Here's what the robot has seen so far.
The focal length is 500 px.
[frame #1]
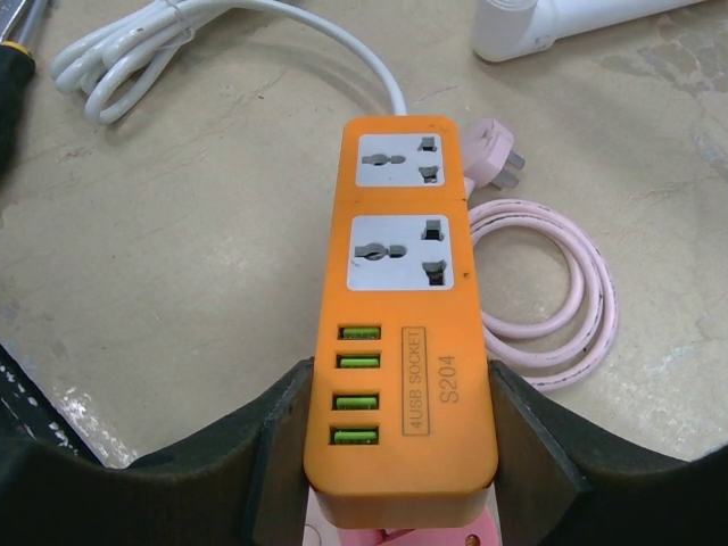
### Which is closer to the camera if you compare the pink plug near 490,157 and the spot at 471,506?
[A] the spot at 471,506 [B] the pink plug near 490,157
[A]

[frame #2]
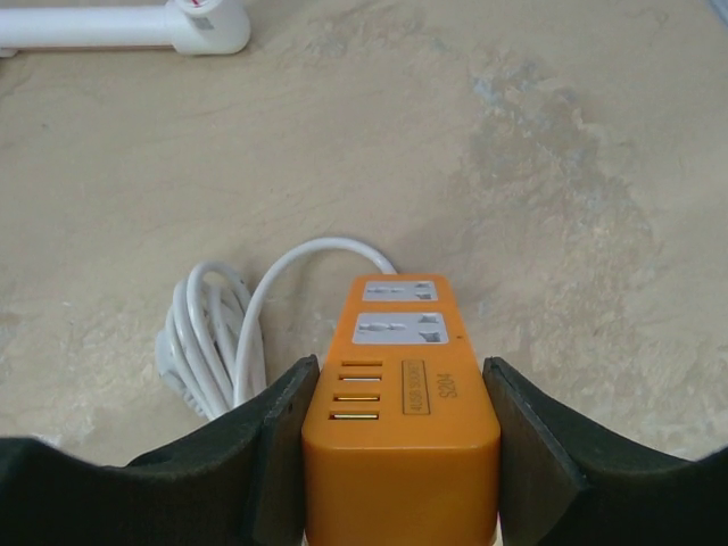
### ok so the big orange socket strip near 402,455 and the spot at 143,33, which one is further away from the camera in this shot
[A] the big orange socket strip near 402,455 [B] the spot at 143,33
[B]

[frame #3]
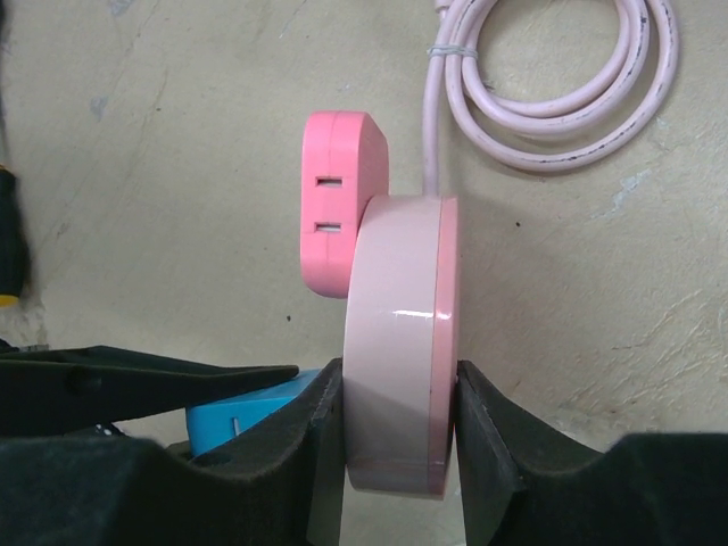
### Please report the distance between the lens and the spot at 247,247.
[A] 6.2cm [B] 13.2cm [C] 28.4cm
[C]

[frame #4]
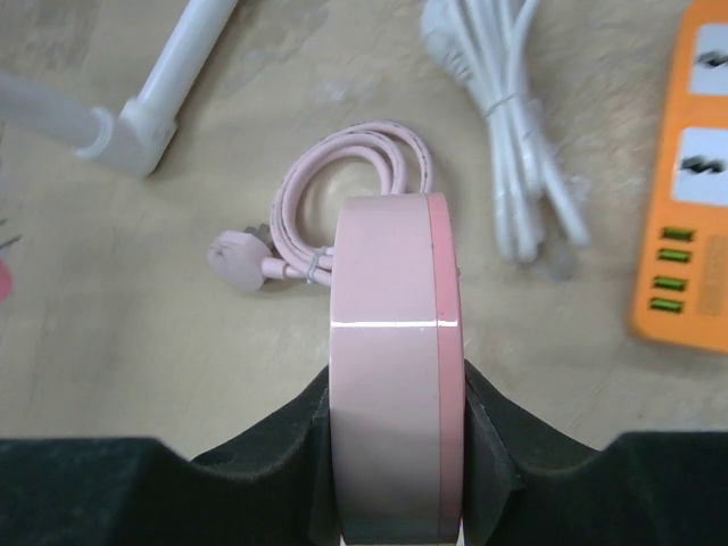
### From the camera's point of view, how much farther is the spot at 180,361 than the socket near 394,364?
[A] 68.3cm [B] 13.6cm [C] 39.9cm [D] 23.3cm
[D]

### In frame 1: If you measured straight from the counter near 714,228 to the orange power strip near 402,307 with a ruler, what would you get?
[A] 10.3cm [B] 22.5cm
[B]

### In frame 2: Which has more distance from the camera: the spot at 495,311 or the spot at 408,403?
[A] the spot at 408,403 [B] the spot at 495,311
[B]

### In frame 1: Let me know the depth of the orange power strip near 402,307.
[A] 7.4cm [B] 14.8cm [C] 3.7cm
[B]

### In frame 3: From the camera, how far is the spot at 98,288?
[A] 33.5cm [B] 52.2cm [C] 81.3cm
[A]

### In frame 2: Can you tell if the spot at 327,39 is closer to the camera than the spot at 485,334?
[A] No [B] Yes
[A]

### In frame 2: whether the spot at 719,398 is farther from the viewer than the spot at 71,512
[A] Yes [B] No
[A]

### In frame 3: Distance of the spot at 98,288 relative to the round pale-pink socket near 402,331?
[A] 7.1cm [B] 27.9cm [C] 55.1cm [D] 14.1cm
[B]

